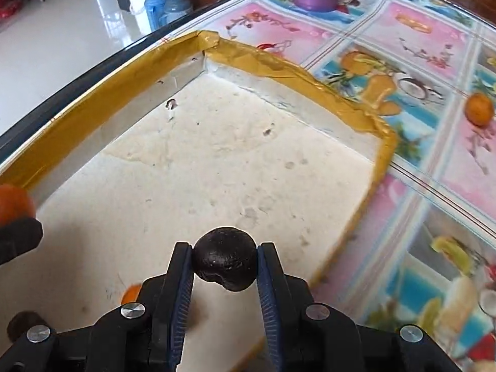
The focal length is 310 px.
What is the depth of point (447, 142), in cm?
21.4
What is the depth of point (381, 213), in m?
0.187
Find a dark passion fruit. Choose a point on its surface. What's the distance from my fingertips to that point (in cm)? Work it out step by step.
Where the fingertips would meet: pixel (223, 256), depth: about 12.9 cm
Dark passion fruit: pixel (225, 259), depth: about 11.3 cm
Ahead = object depth - fingertip depth = 11.3 - 12.9 = -1.6 cm
Right of the fingertips: about 0.1 cm
Down from the fingertips: about -0.4 cm
Total distance = sqrt(ahead^2 + right^2 + down^2) = sqrt((-1.6)^2 + 0.1^2 + (-0.4)^2) = 1.7 cm
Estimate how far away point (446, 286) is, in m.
0.150
